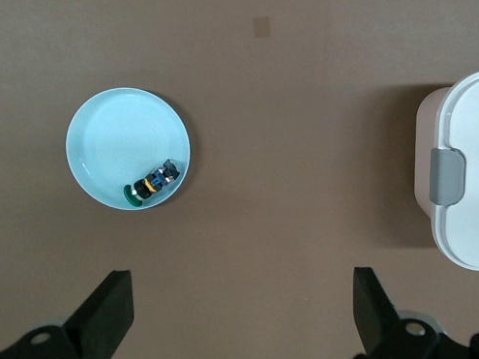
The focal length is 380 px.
The physical width of the blue plate seen at [125, 132] comes out to 184mm.
The blue plate seen at [125, 132] has a depth from the camera of 568mm.
